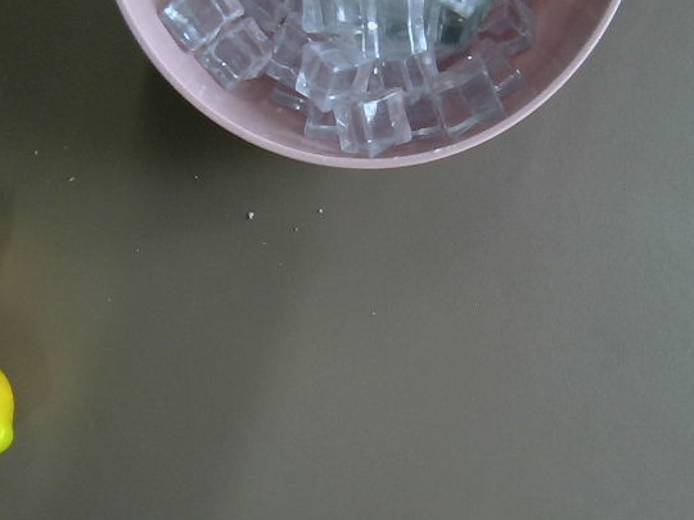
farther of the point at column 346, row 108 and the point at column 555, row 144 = the point at column 555, row 144
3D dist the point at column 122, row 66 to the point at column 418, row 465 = 10.6 inches
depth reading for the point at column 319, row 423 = 12.9 inches
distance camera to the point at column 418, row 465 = 12.9 inches
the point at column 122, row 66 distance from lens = 12.5 inches
